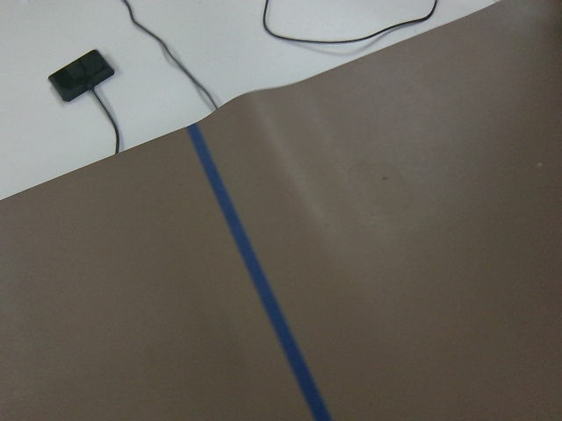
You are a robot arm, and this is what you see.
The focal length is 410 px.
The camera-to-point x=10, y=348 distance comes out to 29.2 cm.
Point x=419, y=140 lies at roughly 32.4 cm from the camera.
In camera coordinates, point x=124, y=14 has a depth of 55.7 cm.
